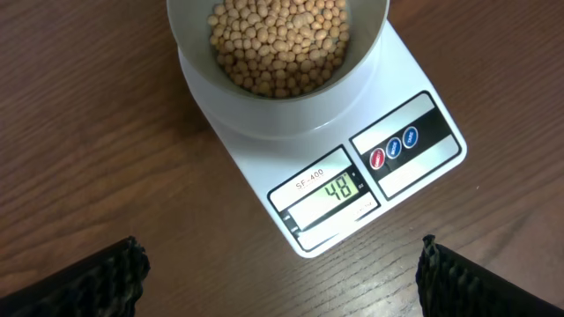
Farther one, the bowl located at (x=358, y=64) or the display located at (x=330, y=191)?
display
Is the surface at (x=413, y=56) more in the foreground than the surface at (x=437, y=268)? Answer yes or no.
No
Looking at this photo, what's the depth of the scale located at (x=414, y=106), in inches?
8.2
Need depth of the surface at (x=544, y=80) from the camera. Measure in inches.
8.8
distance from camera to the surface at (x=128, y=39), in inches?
9.5
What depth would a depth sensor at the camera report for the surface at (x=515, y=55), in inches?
8.9
